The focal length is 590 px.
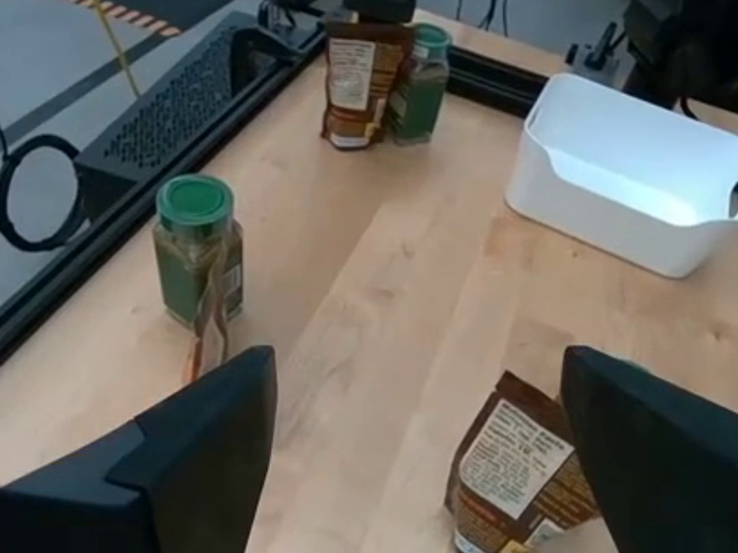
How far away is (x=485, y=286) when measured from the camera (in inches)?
18.87

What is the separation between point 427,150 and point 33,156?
1.507m

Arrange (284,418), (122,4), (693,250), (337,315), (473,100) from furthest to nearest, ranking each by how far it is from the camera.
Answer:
(122,4) → (473,100) → (693,250) → (337,315) → (284,418)

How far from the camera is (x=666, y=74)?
583 mm

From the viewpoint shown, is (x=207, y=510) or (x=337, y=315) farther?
(x=337, y=315)

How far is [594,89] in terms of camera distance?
567mm

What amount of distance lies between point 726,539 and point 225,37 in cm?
131.8

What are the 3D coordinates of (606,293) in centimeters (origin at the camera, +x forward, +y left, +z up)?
(49.5, -20.1, -1.5)

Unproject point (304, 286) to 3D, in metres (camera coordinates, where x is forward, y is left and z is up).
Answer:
(0.451, 0.049, -0.008)

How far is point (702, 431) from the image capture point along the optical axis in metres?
0.071

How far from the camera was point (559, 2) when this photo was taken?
111.75 inches

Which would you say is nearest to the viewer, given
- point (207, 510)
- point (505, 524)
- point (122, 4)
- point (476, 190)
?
point (207, 510)

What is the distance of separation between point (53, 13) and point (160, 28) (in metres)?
0.417

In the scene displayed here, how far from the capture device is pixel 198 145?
518mm

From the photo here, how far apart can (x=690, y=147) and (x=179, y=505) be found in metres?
0.611

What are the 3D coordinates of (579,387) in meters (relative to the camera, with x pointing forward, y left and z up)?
(0.098, -0.035, -0.019)

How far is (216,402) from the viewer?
8.0 centimetres

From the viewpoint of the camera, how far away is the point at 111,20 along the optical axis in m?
2.293

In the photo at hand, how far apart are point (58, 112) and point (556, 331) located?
74.80 inches

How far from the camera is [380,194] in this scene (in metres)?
0.537

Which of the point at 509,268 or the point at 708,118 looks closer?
the point at 509,268

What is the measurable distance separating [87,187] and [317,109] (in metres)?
0.511

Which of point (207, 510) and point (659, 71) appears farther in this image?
point (659, 71)
